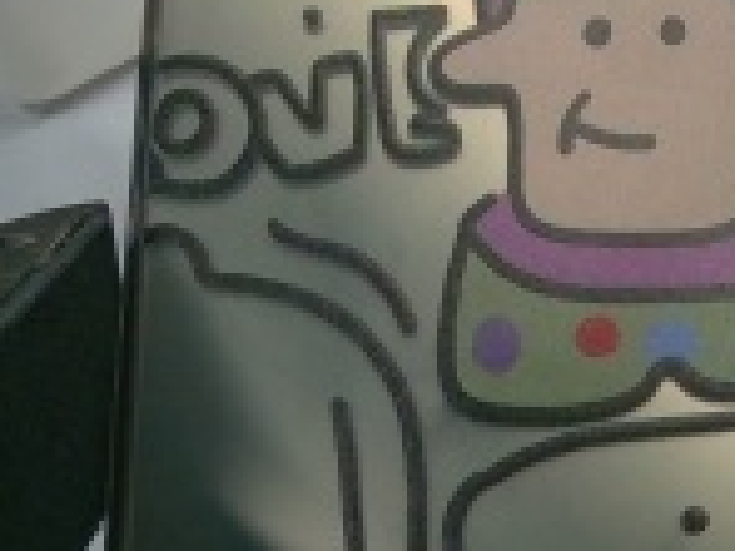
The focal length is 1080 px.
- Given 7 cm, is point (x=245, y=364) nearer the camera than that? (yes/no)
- no
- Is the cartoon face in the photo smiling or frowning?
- Smiling
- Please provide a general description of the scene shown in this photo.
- A shiny, silvery surface printed with a thick-outlined cartoon fills most of the view, including a smiling face, a coloured chest panel and partly visible lettering. A dark, angular object stands at the left edge against a pale background. The image is somewhat blurred.
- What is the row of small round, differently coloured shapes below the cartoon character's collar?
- They are printed dots that resemble buttons on the character's chest.
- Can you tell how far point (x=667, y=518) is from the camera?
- 8 cm
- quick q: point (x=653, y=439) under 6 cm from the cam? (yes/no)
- no
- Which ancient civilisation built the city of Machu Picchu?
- The Inca civilisation
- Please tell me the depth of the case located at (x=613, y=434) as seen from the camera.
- 8 cm
